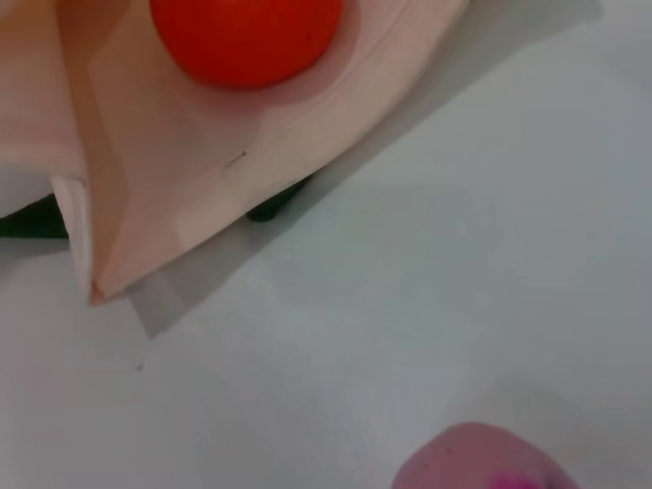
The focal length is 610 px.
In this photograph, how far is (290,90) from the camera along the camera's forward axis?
0.286 metres

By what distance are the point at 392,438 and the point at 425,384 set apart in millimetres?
22

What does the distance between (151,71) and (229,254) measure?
0.371 feet

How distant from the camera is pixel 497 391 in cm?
21.6

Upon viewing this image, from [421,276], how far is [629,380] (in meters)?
0.079

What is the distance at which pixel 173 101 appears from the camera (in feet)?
0.999

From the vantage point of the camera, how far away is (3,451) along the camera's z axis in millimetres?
267

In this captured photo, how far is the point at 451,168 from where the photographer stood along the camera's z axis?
0.254 metres

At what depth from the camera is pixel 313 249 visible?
10.22 inches

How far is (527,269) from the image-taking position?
230mm

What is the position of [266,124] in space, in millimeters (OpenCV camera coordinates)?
(-30, -55, 282)

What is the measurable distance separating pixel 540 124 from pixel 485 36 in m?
0.052

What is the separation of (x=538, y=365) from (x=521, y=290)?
0.091 feet

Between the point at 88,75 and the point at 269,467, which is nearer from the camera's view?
the point at 269,467

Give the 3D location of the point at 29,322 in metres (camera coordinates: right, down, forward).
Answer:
(-0.141, 0.036, 0.290)

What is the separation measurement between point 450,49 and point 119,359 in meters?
0.199

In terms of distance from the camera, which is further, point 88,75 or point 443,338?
point 88,75

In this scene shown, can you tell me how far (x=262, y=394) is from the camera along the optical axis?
0.242 metres

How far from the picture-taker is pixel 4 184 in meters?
0.299

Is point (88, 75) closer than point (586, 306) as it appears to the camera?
No

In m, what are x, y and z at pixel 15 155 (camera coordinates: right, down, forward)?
(-0.102, -0.029, 0.201)
